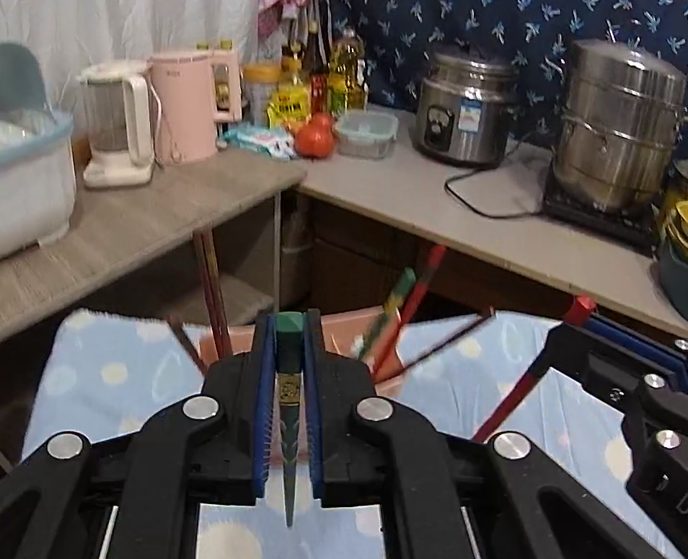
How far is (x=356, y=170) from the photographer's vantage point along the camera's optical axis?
972 millimetres

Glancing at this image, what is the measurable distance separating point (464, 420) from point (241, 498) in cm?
46.9

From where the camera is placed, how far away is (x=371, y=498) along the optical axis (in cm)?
7.4

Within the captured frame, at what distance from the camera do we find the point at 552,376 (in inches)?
21.15

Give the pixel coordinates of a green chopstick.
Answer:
[290,413]

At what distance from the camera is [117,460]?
0.231 ft

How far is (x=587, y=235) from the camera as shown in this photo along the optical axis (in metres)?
0.82

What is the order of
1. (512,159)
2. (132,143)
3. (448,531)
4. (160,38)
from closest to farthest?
(448,531)
(132,143)
(160,38)
(512,159)

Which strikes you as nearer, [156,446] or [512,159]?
[156,446]

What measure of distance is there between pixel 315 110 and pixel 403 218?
556mm

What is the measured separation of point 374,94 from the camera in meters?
1.41

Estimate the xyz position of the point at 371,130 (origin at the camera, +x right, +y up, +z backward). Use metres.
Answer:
(0.070, 0.348, -1.004)

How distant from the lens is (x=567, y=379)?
20.81 inches

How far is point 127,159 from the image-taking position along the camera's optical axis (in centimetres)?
76.5

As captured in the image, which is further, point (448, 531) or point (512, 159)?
point (512, 159)

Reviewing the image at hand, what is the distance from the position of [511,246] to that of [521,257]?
0.04 meters

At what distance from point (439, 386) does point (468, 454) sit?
0.47 m

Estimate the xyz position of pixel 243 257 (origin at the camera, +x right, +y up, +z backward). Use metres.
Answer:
(-0.248, 0.052, -1.082)
